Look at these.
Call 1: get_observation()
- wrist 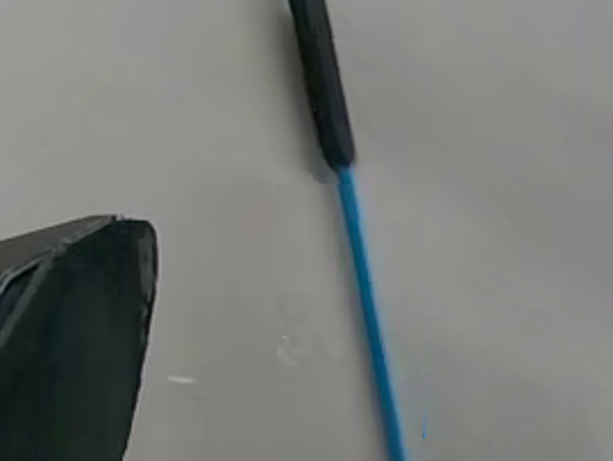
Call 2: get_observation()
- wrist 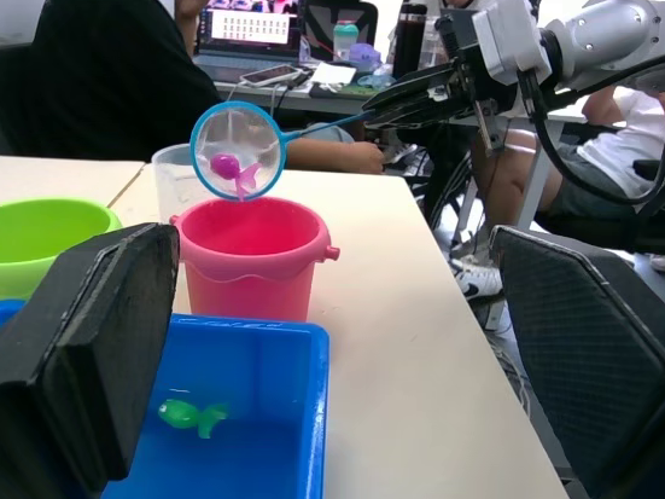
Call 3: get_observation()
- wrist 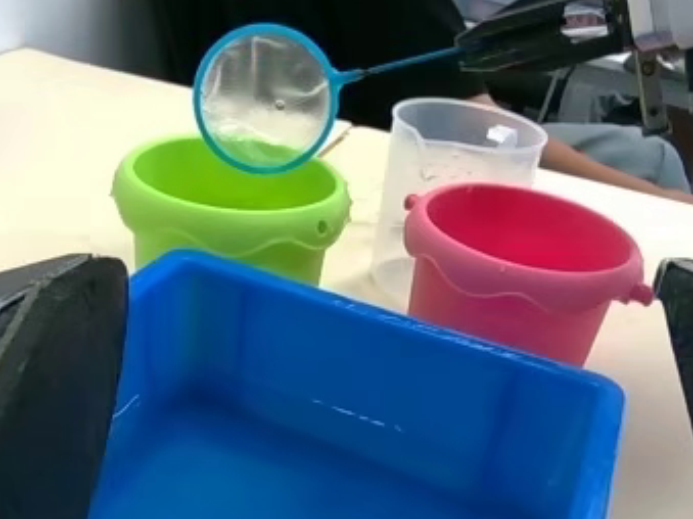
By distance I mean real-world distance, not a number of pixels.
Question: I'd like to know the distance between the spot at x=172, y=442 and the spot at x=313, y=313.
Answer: about 85 millimeters

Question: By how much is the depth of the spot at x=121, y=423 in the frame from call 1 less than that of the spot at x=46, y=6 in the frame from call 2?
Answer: 770 millimeters

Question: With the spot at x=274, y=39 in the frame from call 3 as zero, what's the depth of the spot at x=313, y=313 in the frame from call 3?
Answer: about -70 millimeters

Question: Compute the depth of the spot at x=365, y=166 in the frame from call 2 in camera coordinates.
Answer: about 943 millimeters

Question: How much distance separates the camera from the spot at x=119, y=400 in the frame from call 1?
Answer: about 89 millimeters

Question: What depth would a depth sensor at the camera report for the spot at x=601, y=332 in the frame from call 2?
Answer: about 67 millimeters

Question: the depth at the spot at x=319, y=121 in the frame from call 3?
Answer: about 410 millimeters

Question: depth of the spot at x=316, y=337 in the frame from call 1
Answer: about 136 millimeters

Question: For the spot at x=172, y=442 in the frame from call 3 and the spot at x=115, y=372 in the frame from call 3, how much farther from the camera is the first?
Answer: about 247 millimeters

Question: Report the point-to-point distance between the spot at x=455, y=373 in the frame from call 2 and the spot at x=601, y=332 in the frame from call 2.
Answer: about 314 millimeters

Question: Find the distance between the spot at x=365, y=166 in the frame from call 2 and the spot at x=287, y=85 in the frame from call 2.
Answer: about 407 millimeters

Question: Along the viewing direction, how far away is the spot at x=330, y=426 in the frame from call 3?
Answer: about 343 millimeters

